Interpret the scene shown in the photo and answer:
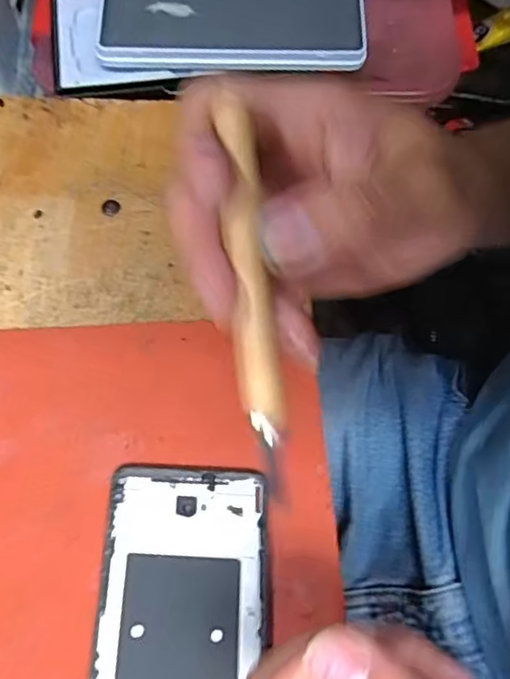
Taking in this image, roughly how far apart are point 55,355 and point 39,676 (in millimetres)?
144

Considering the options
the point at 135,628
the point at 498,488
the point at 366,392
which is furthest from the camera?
the point at 366,392

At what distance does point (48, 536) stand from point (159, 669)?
7.6cm

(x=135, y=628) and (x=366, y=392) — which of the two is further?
(x=366, y=392)

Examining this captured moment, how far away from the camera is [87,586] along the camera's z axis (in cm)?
27.1

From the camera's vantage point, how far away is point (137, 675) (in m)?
0.253

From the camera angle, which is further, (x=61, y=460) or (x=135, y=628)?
(x=61, y=460)

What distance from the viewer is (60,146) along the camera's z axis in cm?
35.9

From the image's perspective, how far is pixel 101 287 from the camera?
32.9 centimetres

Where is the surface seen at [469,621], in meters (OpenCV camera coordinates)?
(0.127, 0.170, 0.387)

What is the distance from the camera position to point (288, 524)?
0.286m

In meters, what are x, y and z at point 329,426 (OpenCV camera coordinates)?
(0.053, 0.064, 0.460)

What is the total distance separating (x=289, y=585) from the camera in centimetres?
27.7

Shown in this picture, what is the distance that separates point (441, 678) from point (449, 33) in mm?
422

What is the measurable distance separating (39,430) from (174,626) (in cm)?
11.0

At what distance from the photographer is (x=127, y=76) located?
39.3 centimetres

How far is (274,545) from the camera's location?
0.281 metres

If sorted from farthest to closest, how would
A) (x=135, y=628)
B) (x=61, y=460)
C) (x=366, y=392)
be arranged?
(x=366, y=392), (x=61, y=460), (x=135, y=628)

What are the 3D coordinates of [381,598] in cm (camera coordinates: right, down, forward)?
(8.3, 17.5, 42.7)

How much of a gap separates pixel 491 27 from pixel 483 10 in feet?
0.087

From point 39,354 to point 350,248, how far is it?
0.191 metres

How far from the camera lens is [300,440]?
11.54 inches
